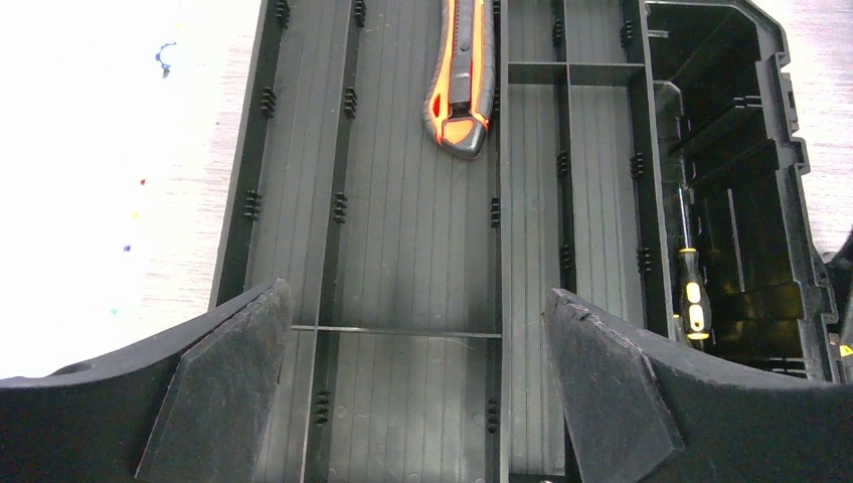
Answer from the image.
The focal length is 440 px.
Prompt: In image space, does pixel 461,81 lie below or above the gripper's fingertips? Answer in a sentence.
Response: Pixel 461,81 appears above the gripper's fingertips in the image.

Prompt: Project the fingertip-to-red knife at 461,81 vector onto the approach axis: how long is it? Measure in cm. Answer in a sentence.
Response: Along where the gripper points, the separation between its tips and the red knife at 461,81 is 15.3 cm.

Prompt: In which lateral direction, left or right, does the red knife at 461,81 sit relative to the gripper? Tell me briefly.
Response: The red knife at 461,81 lies to the gripper's right.

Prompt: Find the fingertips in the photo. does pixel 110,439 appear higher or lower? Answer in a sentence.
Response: Pixel 110,439 is lower in the photo.

